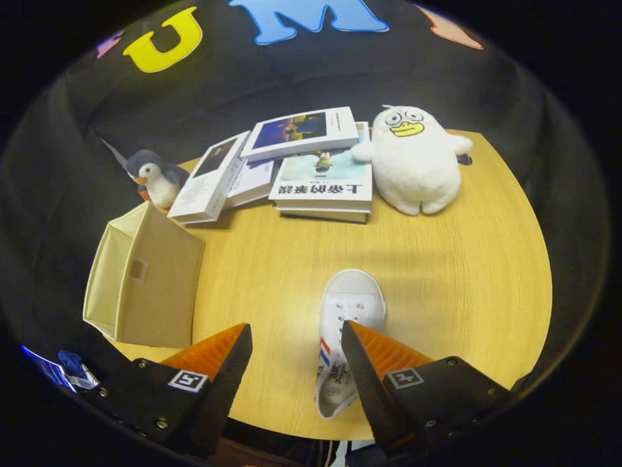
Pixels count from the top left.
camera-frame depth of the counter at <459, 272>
267 millimeters

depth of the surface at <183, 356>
81 millimeters

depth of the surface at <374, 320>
234 millimeters

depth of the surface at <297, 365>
266 millimeters

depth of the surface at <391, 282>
295 millimeters

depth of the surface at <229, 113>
556 millimeters

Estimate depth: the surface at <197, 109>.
530 millimeters

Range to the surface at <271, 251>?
377 millimeters

